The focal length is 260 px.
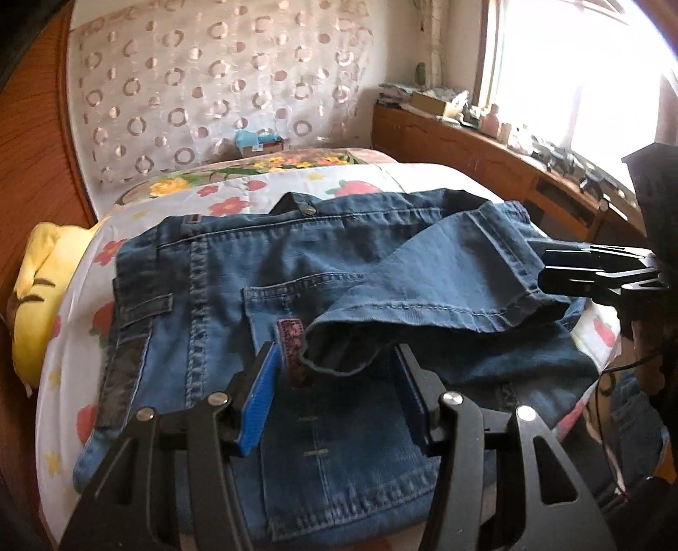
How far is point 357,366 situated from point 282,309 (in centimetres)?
7.3

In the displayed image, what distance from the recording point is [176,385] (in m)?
0.115

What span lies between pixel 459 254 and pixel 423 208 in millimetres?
83

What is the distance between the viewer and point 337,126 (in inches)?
73.62

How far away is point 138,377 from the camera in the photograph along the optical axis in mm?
117

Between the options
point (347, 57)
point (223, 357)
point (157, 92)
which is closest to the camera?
point (223, 357)

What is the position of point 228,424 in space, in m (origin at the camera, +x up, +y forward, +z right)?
(-0.043, 0.065, -0.033)

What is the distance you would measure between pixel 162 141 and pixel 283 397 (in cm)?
205.3

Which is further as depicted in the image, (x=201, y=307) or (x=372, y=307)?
(x=201, y=307)

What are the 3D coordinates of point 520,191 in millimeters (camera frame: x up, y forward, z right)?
(475, 1069, 970)

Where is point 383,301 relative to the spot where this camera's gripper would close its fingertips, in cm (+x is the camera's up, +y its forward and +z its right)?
(2.4, 0.1, 2.4)

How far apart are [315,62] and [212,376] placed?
2.142 metres

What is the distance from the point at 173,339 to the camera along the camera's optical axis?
141mm

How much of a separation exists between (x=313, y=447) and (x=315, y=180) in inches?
13.81

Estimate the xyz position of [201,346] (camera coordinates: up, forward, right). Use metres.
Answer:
(-0.040, 0.141, -0.084)

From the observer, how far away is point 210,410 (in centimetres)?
6.6

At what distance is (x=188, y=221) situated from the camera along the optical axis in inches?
7.15

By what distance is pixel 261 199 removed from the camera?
321mm

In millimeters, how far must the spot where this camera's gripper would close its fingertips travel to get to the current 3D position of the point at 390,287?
46

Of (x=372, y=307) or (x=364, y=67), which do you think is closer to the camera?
(x=372, y=307)

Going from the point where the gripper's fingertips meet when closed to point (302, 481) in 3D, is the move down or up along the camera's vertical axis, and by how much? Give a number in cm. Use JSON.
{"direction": "down", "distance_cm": 5.9}

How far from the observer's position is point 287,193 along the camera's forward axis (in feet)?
0.719

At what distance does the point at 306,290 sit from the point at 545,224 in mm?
1419

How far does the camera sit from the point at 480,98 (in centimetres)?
136.2

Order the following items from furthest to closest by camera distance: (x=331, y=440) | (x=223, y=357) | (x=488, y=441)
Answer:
(x=223, y=357) → (x=331, y=440) → (x=488, y=441)

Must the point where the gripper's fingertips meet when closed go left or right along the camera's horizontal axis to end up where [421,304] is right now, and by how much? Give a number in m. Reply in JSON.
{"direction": "right", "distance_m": 0.045}
